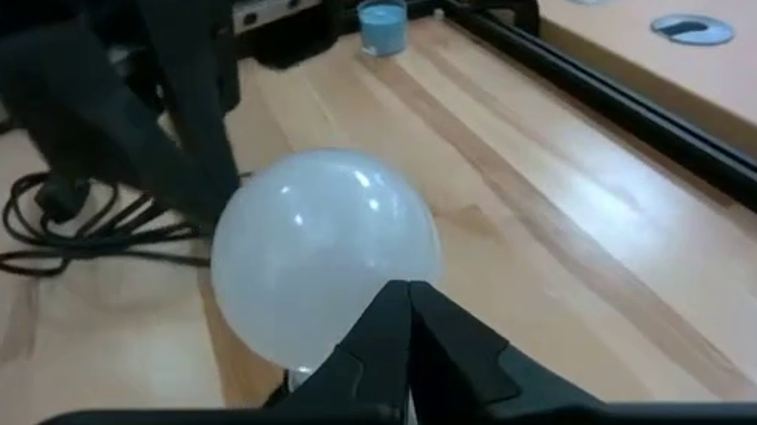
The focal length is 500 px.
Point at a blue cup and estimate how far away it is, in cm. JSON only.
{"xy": [382, 13], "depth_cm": 50.8}
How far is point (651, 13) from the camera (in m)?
0.539
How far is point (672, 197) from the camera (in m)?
0.332
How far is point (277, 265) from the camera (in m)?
0.131
